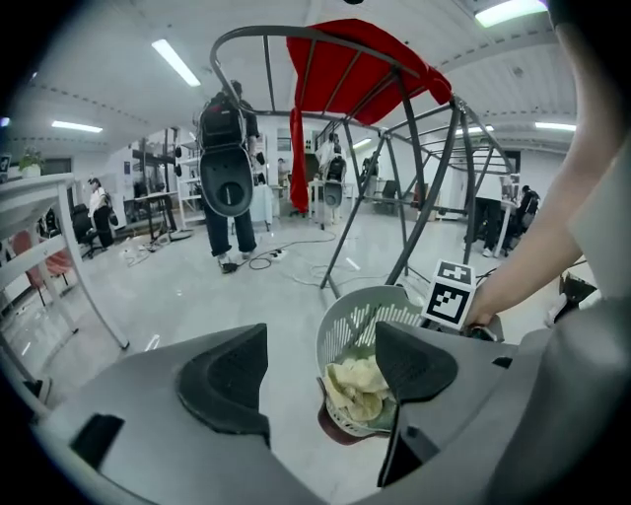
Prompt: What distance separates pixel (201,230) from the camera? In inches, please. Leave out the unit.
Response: 90.5

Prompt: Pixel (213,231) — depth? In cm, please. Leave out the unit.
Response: 92.8

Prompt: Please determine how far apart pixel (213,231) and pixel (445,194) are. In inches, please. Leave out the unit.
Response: 210.6

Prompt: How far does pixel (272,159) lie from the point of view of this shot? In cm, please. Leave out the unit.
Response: 309.7

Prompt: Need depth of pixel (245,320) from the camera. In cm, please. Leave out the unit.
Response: 62.5

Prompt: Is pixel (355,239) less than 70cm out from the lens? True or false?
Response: false

